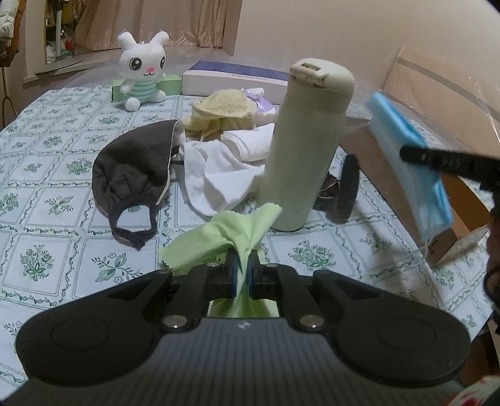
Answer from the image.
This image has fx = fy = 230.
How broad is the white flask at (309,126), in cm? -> Looks like 6cm.
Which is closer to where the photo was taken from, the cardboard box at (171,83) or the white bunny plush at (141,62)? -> The white bunny plush is closer to the camera.
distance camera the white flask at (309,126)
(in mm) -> I'd say 186mm.
